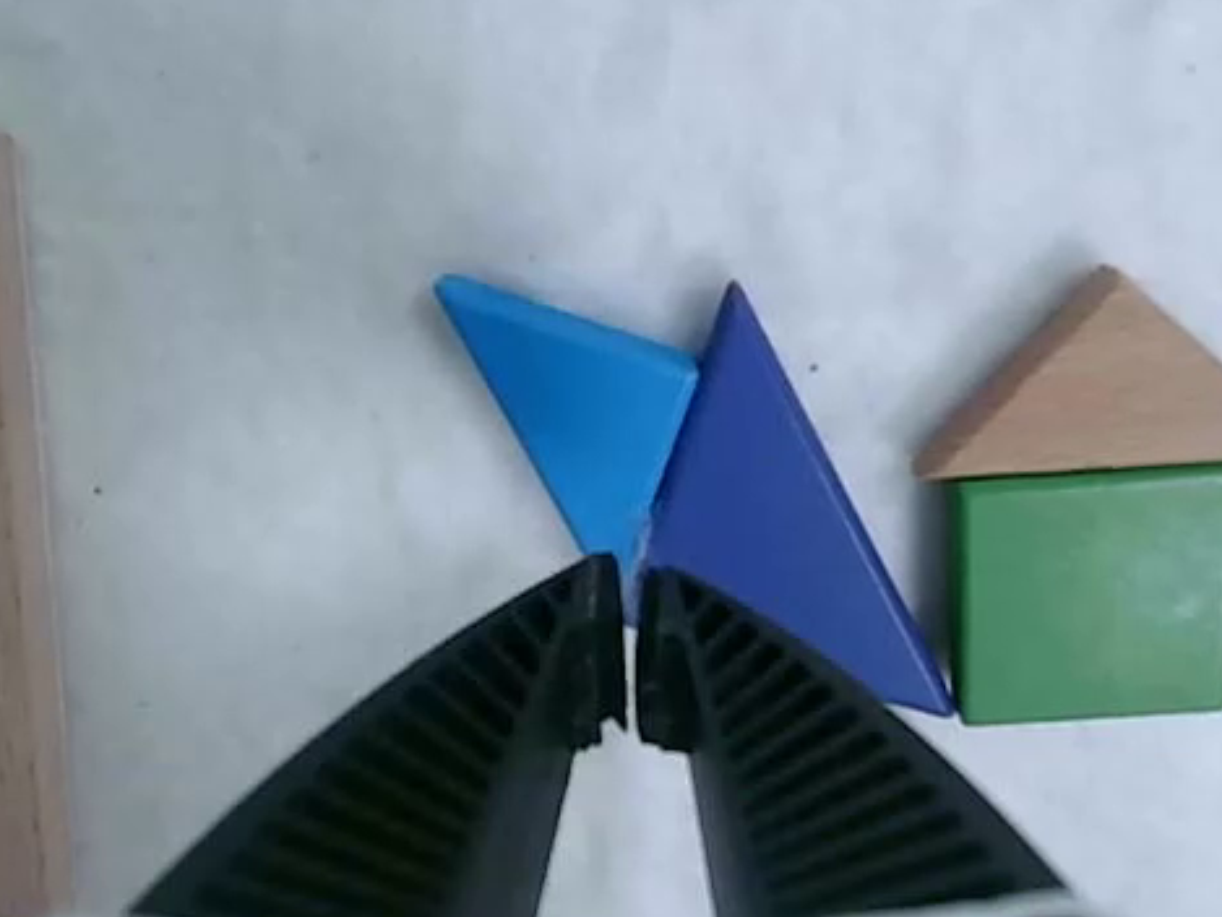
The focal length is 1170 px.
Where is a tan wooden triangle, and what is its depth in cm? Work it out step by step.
Position in the image: (1111, 392)
Edges: (1104, 266), (1117, 466)
Size in pixels = √((1117 - 1104)² + (466 - 266)²) = 200 px
Actual size ≈ 2.4 cm
Distance from the camera = focal length × actual size / size in pixels = 1170 × 2.4 / 200 = 14.0 cm
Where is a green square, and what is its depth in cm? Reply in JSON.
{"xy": [1098, 590], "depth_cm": 14.9}
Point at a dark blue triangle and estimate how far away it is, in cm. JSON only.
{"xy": [772, 511], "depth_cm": 14.7}
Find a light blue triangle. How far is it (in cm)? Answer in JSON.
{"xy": [579, 392], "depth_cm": 14.3}
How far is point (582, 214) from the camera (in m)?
0.146
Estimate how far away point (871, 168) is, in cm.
14.2
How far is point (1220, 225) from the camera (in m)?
0.143
